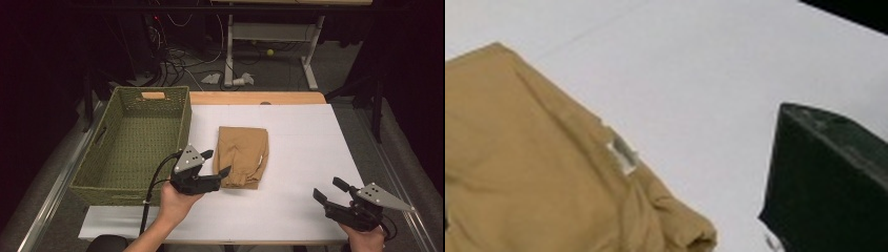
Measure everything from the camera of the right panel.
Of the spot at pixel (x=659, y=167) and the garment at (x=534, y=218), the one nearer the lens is the garment at (x=534, y=218).
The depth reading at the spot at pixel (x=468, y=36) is 40 cm.
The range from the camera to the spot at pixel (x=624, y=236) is 24 cm.
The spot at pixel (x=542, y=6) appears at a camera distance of 46 cm.
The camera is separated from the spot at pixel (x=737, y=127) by 37 cm.
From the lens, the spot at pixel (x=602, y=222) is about 25 cm away.
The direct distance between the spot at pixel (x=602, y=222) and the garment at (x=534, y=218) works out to 3 cm.
